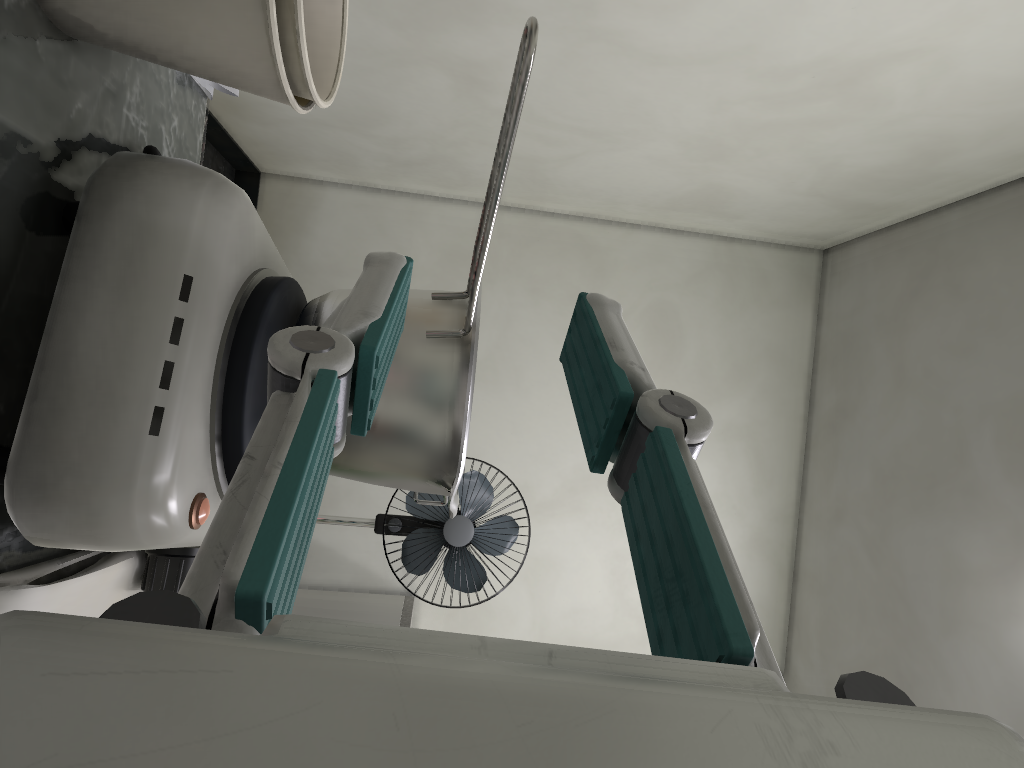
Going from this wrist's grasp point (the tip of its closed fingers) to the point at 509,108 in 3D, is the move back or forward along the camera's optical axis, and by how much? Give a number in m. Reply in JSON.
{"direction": "forward", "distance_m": 0.034}

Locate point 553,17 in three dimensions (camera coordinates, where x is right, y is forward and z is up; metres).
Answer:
(0.089, 1.302, 0.786)

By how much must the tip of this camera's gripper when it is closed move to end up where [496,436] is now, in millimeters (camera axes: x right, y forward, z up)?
(-61, 2443, -239)

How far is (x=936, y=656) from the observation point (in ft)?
6.425

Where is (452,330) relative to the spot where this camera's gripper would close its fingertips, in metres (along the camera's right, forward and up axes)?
(-0.018, 0.074, 0.008)

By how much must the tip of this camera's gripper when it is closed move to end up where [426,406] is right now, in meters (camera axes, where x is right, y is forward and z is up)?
(-0.028, 0.070, -0.022)

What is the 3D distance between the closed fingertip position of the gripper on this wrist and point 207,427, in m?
0.109

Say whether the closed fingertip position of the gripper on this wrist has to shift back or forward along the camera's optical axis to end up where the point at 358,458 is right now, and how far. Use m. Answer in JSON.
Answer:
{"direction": "forward", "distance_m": 0.081}

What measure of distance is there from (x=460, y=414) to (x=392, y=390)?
0.094 ft

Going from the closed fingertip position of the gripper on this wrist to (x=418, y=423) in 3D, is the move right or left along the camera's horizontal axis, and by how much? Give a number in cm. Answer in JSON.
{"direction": "left", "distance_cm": 3.1}

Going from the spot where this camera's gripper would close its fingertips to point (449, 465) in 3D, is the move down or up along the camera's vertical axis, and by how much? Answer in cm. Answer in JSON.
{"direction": "down", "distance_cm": 4.7}

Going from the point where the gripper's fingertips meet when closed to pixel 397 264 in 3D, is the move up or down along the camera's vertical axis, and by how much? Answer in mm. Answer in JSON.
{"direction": "up", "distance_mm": 20}

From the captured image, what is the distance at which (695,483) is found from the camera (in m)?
0.113

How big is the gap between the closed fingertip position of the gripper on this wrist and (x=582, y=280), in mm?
2550

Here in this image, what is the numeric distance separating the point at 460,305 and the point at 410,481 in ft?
0.258

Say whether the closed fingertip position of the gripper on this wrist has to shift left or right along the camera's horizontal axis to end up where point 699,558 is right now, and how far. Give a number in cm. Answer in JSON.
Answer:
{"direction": "right", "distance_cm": 3.6}

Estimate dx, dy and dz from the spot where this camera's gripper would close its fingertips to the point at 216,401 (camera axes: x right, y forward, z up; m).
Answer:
(-0.096, 0.038, -0.019)

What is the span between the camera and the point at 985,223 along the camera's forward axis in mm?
1946

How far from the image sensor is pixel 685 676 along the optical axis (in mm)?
62

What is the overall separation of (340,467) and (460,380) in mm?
67
